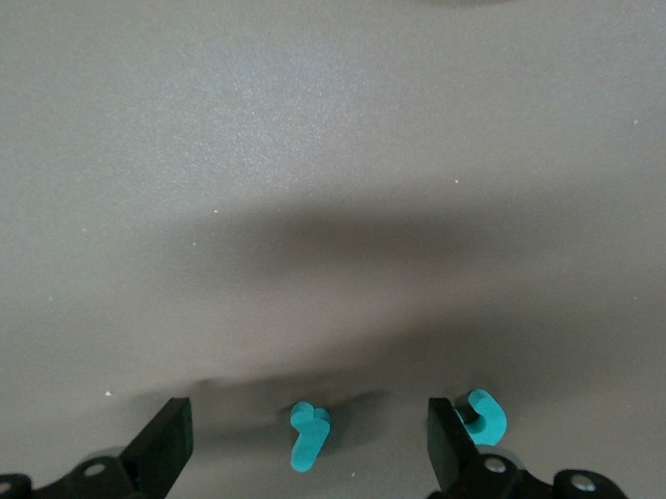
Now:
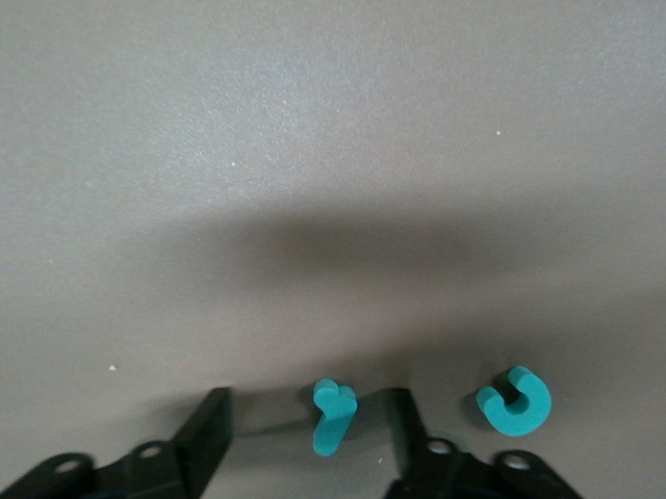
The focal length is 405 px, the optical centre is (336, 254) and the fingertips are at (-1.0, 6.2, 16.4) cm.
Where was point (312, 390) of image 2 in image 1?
[290, 411]
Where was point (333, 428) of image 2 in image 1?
[309, 446]
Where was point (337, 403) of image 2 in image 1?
[312, 425]
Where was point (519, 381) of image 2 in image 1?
[478, 403]
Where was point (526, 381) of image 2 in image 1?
[483, 404]
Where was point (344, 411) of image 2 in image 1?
[319, 431]
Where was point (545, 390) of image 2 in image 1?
[501, 413]
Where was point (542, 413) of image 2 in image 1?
[498, 432]
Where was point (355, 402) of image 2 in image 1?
[328, 424]
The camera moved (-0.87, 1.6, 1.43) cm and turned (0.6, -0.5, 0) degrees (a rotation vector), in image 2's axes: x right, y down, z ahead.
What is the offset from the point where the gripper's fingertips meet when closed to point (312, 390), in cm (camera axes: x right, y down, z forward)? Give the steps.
Match in image 1: (290, 411)
Lens distortion: small
With the camera's turn undone = (290, 411) rotated by (-0.6, 0.5, 0) degrees = (293, 416)
Shift in y = 416 - 390 = 26 px
Pixels from centre = 416 - 254 = 162 px
Depth = (focal length × move down - pixels from centre × move ahead) / shift = (405 × 1.6 - 162 × 1.43) / 26 = (648 - 231.66) / 26 = 416.34 / 26 = 16.0 cm
Right of the camera = (x - centre x) × depth / focal length = (312 - 336) × 16.0 / 405 = -0.9 cm
Down from the camera = (y - centre y) × depth / focal length = (390 - 254) × 16.0 / 405 = 5.4 cm
From the fingertips = (right, down, depth) - fingertips = (-0.9, 5.4, 16.0) - (-1.0, 6.2, 16.4) = (0.1, -0.8, -0.4) cm
Between the fingers? yes
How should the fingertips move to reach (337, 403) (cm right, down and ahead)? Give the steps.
Match in image 1: (312, 425)
Lens distortion: small
With the camera's turn undone = (312, 425) rotated by (-0.6, 0.5, 0) degrees = (315, 430)
Shift in y = 430 - 403 = 27 px
Pixels from centre = 430 - 254 = 176 px
Depth = (focal length × move down - pixels from centre × move ahead) / shift = (405 × 1.6 - 176 × 1.43) / 27 = (648 - 251.68) / 27 = 396.32 / 27 = 14.7 cm
Right of the camera = (x - centre x) × depth / focal length = (337 - 336) × 14.7 / 405 = 0.0 cm
Down from the camera = (y - centre y) × depth / focal length = (403 - 254) × 14.7 / 405 = 5.4 cm
From the fingertips = (right, down, depth) - fingertips = (0.0, 5.4, 14.7) - (-1.0, 6.2, 16.4) = (1.0, -0.8, -1.7) cm
Between the fingers? yes
